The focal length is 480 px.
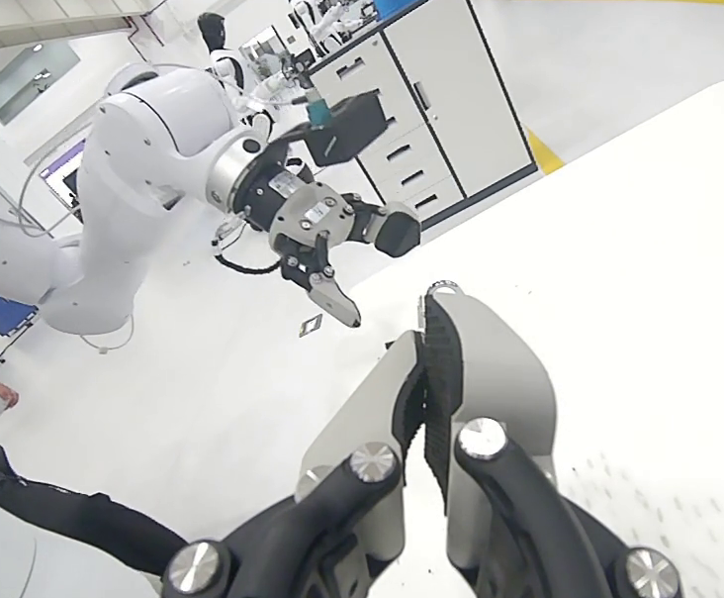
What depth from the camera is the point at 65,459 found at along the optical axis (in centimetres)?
290.4

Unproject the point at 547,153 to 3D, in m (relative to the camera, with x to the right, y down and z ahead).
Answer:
(0.939, -0.730, 2.357)

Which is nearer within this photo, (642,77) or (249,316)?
(642,77)

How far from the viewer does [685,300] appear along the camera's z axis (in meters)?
0.35

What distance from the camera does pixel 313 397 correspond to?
6.380 feet

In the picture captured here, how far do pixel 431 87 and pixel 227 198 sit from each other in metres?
2.00

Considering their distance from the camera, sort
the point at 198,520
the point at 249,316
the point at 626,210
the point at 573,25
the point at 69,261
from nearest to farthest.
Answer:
the point at 626,210, the point at 69,261, the point at 198,520, the point at 249,316, the point at 573,25

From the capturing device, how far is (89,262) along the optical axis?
1.723 ft

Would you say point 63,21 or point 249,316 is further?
point 63,21

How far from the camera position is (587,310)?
0.41 metres

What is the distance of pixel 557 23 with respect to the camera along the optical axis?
4135 millimetres

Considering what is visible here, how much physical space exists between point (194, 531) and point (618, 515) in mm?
1804

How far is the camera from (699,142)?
500 millimetres

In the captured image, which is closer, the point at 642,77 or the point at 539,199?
the point at 539,199

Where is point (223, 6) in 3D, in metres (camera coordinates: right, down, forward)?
(-1.720, -3.658, 6.172)

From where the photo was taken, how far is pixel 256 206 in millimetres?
419

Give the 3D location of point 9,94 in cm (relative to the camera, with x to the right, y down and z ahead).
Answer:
(-443.0, -257.5, 619.4)

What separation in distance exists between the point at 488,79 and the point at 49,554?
7.540 ft

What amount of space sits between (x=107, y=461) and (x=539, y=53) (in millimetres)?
4132

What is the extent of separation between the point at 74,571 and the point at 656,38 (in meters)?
3.57

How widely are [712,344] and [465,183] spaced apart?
217.2 cm

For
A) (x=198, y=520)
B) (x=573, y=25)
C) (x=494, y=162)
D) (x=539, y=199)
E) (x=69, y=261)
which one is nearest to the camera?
(x=69, y=261)

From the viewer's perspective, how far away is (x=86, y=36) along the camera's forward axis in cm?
618.0
